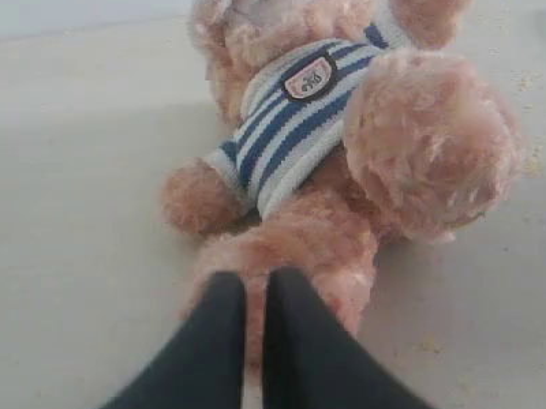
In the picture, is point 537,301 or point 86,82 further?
point 86,82

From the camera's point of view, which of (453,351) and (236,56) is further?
(236,56)

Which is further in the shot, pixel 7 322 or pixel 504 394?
pixel 7 322

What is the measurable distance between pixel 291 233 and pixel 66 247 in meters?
0.18

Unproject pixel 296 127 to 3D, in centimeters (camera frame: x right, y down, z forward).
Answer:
(1.2, -4.0, 34.9)

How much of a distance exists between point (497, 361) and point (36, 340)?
226 mm

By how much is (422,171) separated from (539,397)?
137 mm

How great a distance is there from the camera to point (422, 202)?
0.24 m

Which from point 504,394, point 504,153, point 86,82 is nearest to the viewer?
point 504,153

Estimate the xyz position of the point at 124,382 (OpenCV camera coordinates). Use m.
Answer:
(-0.070, 0.084, 0.323)

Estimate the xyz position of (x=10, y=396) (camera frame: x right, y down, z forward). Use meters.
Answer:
(-0.124, 0.090, 0.322)

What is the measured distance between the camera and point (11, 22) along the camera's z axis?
63.3cm

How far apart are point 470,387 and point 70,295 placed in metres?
0.21

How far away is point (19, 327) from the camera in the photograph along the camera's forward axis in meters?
0.35

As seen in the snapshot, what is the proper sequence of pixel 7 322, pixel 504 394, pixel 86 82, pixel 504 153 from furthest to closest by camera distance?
pixel 86 82, pixel 7 322, pixel 504 394, pixel 504 153

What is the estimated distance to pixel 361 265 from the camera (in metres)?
0.30

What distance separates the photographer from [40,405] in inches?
12.46

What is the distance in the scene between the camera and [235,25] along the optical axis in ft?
1.32

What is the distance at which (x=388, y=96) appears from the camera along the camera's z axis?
23.2cm

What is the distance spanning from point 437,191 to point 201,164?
184 mm

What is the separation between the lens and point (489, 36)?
583mm

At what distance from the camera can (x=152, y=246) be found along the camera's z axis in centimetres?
39.7

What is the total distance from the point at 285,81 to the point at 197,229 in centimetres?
9.8
